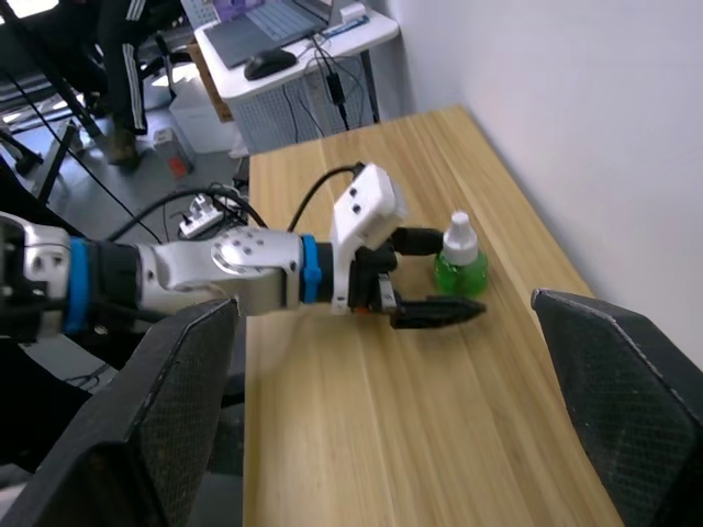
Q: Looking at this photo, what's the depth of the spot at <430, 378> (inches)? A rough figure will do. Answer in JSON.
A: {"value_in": 12}
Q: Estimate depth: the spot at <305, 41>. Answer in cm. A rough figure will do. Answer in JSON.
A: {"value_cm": 91}
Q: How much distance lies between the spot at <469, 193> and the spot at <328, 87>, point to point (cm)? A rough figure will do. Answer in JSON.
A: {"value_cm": 57}
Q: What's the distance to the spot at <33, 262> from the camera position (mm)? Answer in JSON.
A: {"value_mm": 241}
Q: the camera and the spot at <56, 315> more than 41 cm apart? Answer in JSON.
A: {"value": false}
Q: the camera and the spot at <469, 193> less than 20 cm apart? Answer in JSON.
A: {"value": false}
